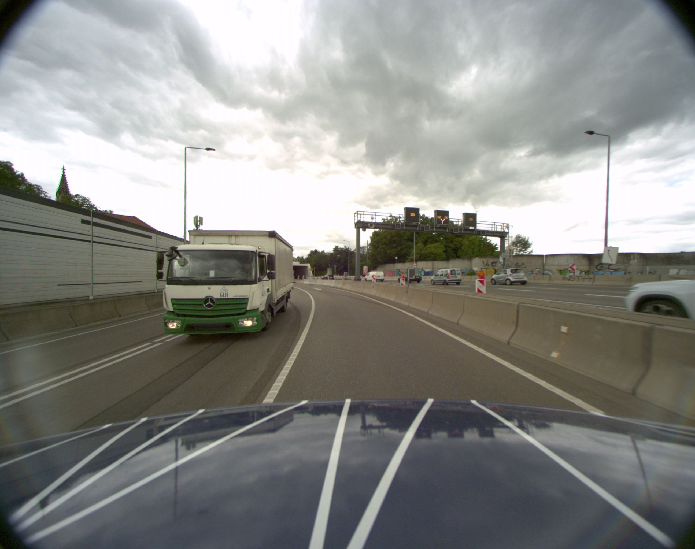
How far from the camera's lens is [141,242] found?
1490 cm

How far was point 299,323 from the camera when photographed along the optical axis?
28.3 ft

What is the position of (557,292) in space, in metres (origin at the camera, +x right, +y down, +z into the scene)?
(13.08, 0.96, 15.29)

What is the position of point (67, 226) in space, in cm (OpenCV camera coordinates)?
(-1189, -214, 1032)

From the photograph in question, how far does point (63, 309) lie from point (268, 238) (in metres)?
8.52

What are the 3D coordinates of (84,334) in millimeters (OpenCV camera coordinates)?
(-9122, 1982, 8423)

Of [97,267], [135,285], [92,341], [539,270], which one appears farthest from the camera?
[539,270]

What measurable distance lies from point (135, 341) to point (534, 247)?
82.6 metres

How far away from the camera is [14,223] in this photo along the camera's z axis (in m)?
8.55

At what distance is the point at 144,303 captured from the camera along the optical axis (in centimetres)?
1303

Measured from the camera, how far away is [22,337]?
296 inches

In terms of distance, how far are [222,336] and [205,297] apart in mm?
1022

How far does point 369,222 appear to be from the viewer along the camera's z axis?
2353cm

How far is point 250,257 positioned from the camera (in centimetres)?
617

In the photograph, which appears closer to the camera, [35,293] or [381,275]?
[35,293]

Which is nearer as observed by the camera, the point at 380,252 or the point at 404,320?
the point at 404,320

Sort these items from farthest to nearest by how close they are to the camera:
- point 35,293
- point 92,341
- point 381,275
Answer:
1. point 381,275
2. point 35,293
3. point 92,341

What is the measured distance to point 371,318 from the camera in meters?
9.10

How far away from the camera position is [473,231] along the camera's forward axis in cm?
2676

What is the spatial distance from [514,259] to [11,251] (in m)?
43.0

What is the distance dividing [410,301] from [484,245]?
42250mm

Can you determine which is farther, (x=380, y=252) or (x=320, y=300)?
(x=380, y=252)

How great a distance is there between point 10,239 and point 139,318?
4.81m
